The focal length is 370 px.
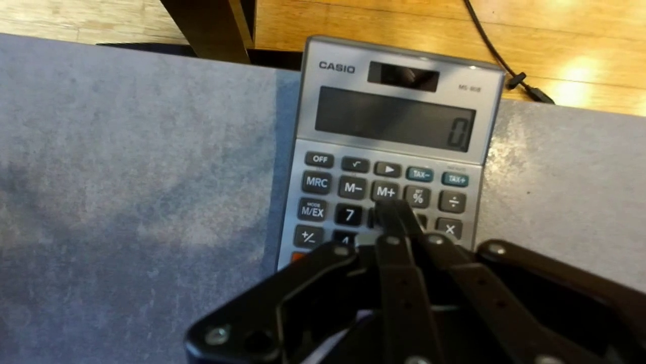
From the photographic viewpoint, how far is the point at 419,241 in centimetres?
12.8

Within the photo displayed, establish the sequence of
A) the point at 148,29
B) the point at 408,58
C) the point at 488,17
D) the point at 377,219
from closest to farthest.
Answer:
the point at 377,219 < the point at 408,58 < the point at 148,29 < the point at 488,17

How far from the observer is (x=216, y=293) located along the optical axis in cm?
20.0

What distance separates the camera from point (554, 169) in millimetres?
217

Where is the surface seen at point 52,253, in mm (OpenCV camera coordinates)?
(-145, 37, 196)

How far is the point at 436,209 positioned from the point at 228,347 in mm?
140

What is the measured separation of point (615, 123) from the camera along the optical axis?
22.1cm

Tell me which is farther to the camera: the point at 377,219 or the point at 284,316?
the point at 377,219

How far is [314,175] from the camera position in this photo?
0.625ft

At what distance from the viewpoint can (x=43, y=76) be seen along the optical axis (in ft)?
0.662

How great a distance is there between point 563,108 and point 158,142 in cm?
23.4

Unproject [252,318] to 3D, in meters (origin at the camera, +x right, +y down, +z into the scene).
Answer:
(-0.018, 0.033, 0.090)

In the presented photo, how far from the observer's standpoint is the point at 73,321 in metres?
0.195

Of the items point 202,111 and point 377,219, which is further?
point 202,111

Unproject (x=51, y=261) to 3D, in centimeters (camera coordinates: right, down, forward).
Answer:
(-14.5, 4.1, 19.6)

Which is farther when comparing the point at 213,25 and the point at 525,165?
the point at 213,25

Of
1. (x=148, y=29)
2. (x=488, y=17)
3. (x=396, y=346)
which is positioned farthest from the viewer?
(x=488, y=17)

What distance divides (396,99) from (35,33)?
1.135 metres

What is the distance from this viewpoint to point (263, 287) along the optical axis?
10.2 cm

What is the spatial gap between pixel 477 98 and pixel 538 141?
57 millimetres

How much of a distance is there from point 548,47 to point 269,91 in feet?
3.676

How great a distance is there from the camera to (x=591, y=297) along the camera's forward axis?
0.097 metres

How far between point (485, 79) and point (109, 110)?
0.201 m
